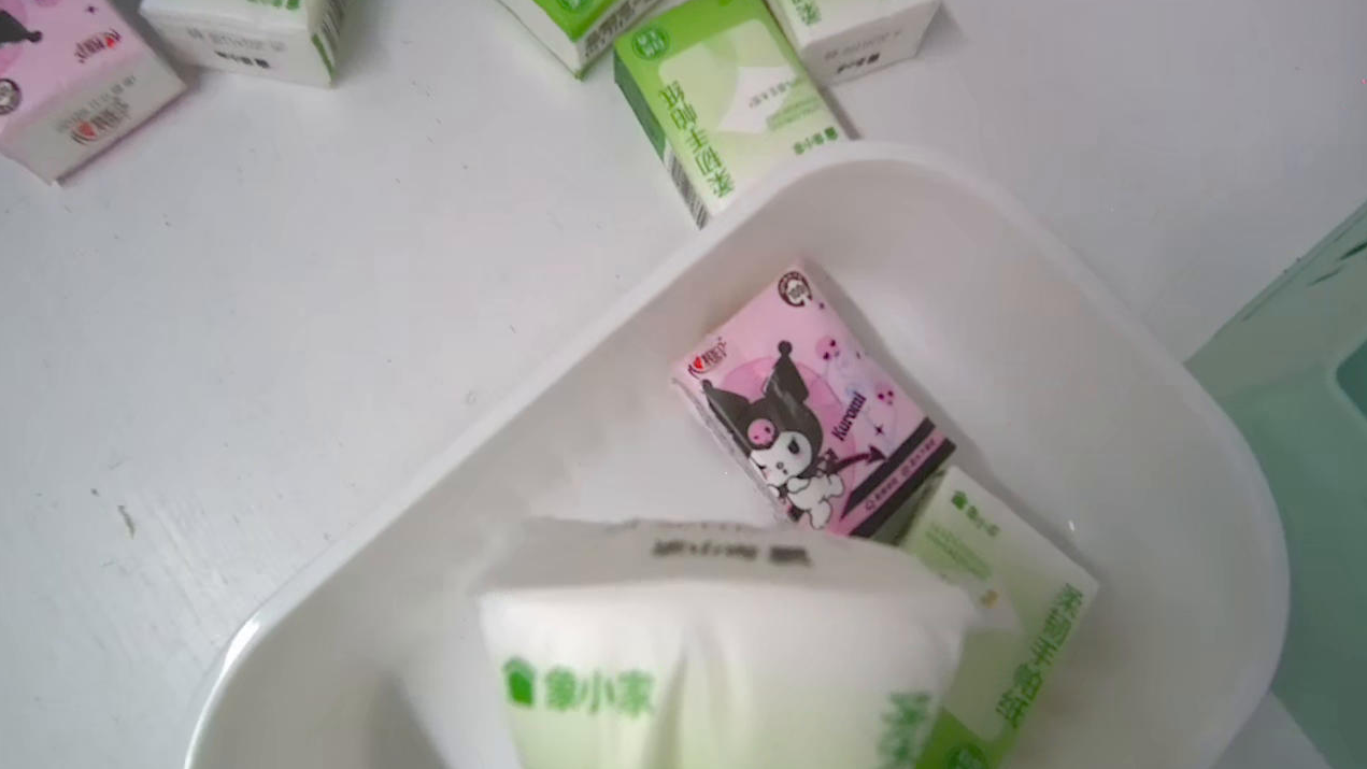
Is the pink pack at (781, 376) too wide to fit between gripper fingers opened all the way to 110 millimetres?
no
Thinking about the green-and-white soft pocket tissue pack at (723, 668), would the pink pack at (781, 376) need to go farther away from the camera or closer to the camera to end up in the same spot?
closer
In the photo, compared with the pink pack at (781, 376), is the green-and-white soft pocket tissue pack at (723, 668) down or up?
down
